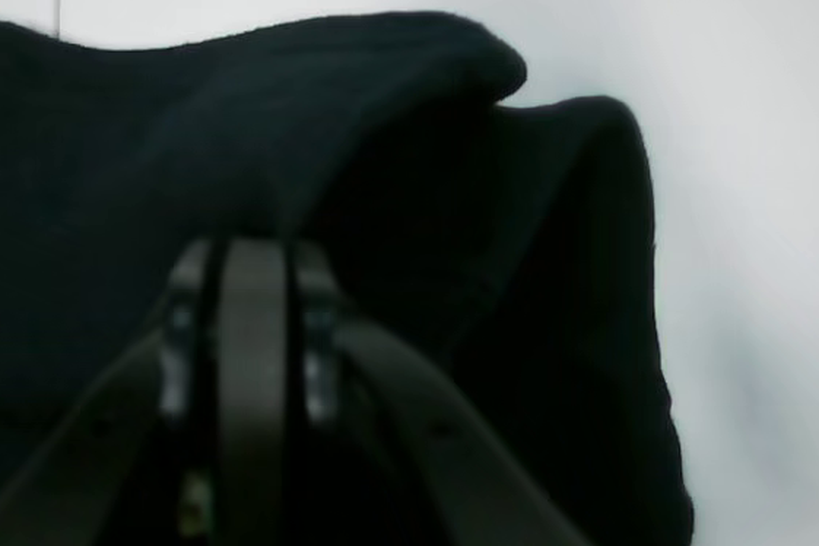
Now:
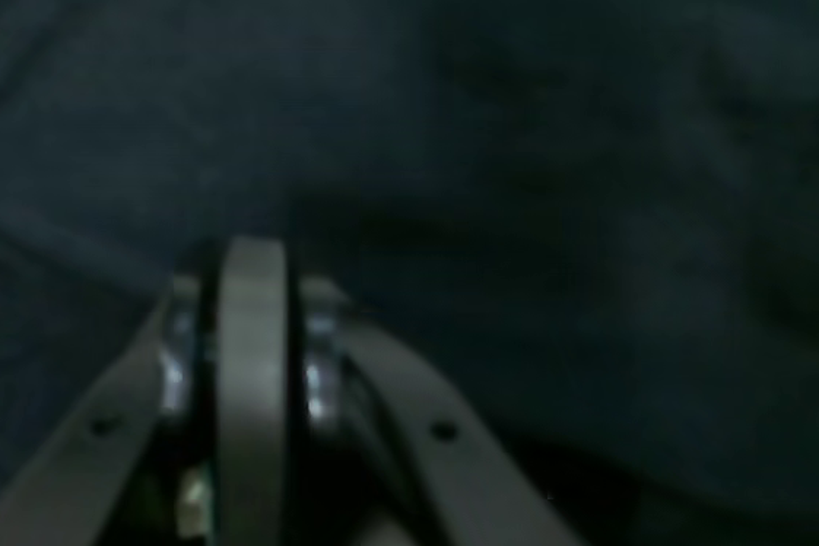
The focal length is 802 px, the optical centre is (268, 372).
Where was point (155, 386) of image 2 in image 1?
on the gripper
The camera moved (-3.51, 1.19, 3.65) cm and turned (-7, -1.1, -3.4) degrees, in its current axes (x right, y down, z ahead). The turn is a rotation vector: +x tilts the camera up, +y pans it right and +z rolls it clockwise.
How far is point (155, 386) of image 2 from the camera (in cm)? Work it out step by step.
In image 1: it moves with the camera, so can't triangulate
Estimated depth ≈ 9.2 cm
